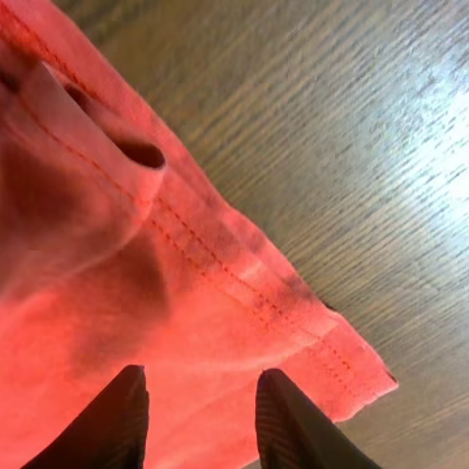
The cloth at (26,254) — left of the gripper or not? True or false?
true
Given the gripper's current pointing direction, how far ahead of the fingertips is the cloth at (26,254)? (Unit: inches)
~1.4 inches
